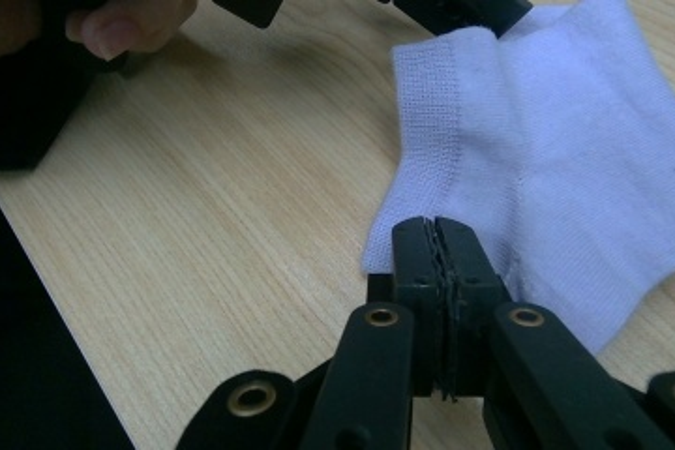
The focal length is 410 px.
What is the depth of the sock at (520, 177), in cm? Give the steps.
Physical size ≈ 8.7 cm
Edges: (438, 38), (613, 335)
Apparent size = √((613 − 438)² + (335 − 38)²) = 345 px
Distance from the camera = focal length × physical size / apparent size = 410 × 8.7 / 345 = 10.3 cm
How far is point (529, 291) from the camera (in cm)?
8.5
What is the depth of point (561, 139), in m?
0.10
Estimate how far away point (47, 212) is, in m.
0.13
